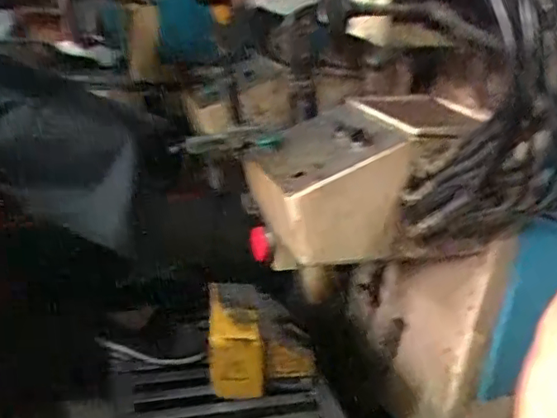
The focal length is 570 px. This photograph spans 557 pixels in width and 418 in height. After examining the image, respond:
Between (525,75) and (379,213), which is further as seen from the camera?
(379,213)

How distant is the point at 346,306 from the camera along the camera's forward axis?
52.96 inches

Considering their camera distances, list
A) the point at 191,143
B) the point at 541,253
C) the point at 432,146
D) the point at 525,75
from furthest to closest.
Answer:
the point at 191,143
the point at 541,253
the point at 432,146
the point at 525,75

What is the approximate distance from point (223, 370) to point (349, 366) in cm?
31.2

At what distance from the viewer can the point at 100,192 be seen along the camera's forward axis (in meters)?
1.059

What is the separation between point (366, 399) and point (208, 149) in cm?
64.7

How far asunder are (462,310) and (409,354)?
0.172m

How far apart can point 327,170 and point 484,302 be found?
41.6 centimetres

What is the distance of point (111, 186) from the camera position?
1038mm

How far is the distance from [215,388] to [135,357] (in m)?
0.228

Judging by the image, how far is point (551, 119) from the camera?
0.664 meters

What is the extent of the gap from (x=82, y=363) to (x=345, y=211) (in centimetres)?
66.8

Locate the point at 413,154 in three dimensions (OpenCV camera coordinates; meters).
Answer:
(0.213, -0.085, 0.901)

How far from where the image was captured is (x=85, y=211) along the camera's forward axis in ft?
3.634

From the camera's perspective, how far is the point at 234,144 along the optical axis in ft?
3.725

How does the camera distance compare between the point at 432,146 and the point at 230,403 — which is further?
the point at 230,403

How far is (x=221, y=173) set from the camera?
1.167m

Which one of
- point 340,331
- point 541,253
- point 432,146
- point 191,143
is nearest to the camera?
point 432,146

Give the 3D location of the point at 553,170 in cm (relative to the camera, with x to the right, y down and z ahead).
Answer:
(33.5, -4.7, 69.7)

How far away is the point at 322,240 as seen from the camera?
0.902m

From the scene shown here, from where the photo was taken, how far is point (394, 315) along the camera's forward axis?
132.8cm

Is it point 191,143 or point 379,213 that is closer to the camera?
point 379,213

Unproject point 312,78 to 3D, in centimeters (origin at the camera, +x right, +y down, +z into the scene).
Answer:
(7.9, -30.0, 131.8)
